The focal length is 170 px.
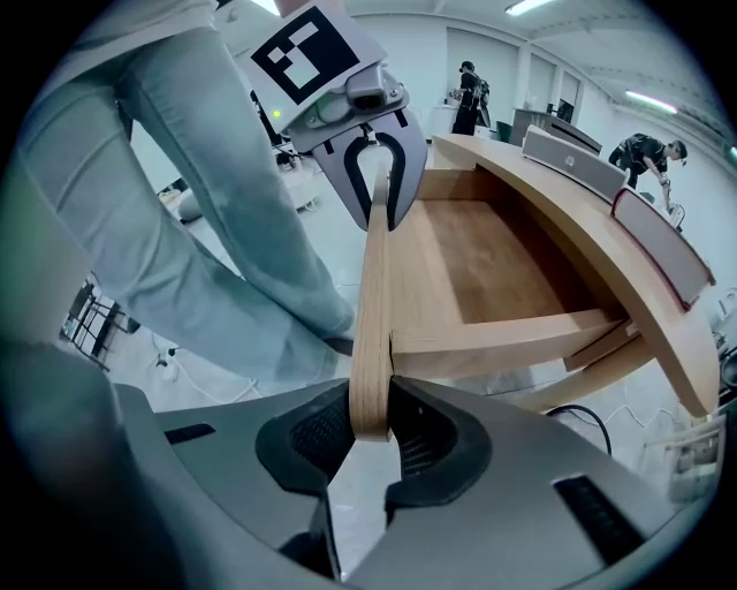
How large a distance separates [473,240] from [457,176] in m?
0.173

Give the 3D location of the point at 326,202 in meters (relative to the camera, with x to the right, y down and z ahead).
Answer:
(-0.373, -0.685, 1.178)

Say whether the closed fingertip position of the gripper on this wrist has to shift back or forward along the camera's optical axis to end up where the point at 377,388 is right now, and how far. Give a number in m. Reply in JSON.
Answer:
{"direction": "back", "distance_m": 0.022}

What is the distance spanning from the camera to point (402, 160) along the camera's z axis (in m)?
0.129

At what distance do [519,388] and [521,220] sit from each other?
45.9 centimetres

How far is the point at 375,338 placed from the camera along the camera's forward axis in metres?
0.099

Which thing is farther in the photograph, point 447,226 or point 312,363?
point 312,363

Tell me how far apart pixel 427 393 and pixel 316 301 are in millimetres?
333

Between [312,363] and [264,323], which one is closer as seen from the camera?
[264,323]

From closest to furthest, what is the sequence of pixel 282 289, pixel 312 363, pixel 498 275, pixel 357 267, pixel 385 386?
pixel 385 386 → pixel 498 275 → pixel 282 289 → pixel 312 363 → pixel 357 267

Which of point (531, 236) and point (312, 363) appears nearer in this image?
point (531, 236)

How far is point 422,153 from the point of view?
0.397 feet

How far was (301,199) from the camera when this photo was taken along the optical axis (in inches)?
41.01

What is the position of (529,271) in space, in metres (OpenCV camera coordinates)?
(0.193, -0.029, 0.177)

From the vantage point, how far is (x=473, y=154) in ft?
0.802

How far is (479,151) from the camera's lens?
0.243 m

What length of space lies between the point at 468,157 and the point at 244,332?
538 millimetres

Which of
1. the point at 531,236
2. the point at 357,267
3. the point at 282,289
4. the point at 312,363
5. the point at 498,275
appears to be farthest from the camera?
the point at 357,267

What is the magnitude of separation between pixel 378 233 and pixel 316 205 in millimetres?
1266

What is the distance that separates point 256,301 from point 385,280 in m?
0.284

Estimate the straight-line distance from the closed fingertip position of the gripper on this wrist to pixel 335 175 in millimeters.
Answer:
168

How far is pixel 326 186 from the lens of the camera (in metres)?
1.409

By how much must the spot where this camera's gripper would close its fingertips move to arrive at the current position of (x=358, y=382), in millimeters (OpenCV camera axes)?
(-3, -6, -19)

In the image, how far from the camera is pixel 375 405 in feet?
0.265

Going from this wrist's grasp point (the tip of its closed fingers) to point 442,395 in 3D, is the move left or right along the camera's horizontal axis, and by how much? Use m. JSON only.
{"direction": "right", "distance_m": 0.039}

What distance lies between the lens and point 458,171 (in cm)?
28.1

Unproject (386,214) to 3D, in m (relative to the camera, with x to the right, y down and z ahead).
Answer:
(0.009, -0.075, 0.155)
